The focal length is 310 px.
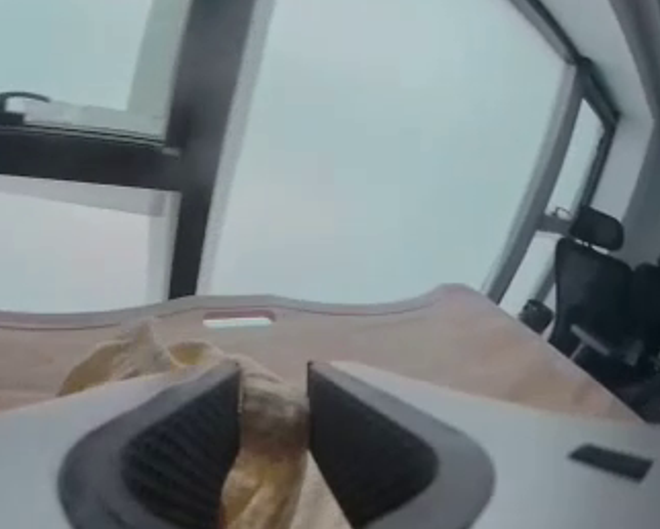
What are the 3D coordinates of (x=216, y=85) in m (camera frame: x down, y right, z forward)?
(-0.356, -0.218, 0.517)

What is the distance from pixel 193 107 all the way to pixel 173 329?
0.429 m

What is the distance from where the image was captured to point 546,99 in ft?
4.112

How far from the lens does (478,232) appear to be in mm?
1426

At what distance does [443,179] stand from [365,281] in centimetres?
48.3

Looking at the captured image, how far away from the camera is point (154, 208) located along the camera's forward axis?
25.14 inches

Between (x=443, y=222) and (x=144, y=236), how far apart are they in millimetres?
1091

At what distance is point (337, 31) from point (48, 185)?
0.804m

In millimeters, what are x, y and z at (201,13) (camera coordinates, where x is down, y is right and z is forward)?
(-476, -229, 433)

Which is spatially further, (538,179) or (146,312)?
(538,179)

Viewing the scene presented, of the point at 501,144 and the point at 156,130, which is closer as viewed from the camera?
the point at 156,130

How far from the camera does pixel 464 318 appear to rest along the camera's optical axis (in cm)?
71.1

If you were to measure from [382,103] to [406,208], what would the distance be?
1.284ft

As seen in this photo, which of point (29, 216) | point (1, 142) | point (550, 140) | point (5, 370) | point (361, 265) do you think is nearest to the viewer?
point (5, 370)

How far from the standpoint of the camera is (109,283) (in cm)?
68.1

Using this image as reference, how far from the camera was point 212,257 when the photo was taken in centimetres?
82.2

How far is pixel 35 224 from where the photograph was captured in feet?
1.684

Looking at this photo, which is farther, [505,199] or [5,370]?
[505,199]

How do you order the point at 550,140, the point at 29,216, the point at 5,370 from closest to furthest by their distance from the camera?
1. the point at 5,370
2. the point at 29,216
3. the point at 550,140

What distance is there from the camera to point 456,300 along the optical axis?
0.790 meters

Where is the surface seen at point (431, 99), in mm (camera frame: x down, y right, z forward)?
(-524, 349, 917)

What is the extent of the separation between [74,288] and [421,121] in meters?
1.140

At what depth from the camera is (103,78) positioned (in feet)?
1.534
